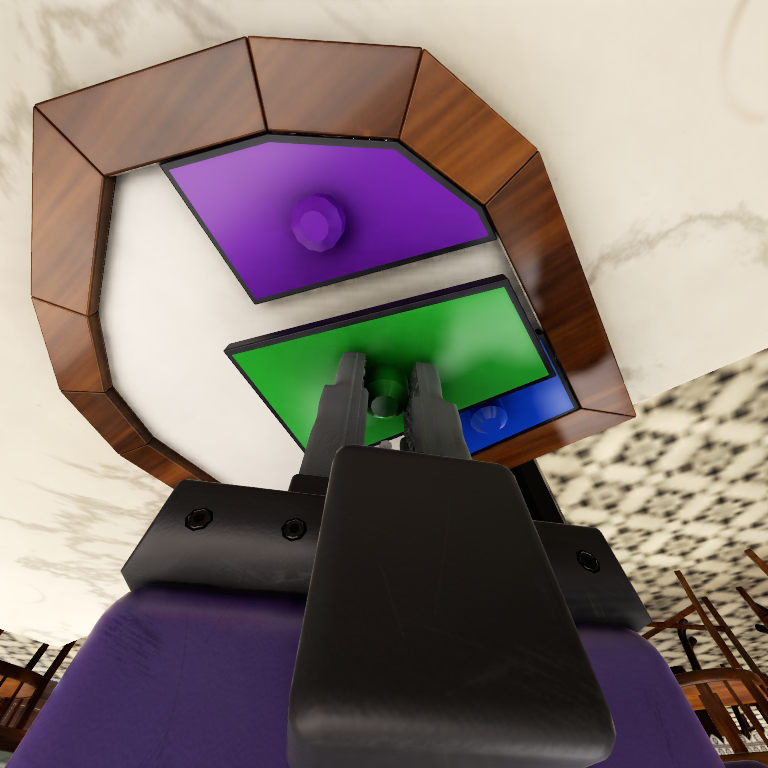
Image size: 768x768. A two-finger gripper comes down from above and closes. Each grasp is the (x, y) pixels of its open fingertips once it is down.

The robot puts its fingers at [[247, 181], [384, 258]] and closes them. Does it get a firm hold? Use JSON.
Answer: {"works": true}

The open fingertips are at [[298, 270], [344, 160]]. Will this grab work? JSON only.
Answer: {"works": true}

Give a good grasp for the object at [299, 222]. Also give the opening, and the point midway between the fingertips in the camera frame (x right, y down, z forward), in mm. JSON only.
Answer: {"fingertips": [[285, 174], [352, 261]], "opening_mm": 44, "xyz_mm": [-28, -73, 150]}

